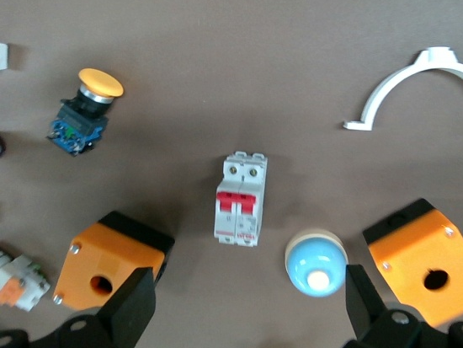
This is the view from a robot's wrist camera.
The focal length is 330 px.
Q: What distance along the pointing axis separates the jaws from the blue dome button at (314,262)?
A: 13.2 centimetres more.
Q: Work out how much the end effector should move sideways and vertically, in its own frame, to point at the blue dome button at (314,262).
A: Move the gripper 5.2 centimetres to the right and 5.8 centimetres down.
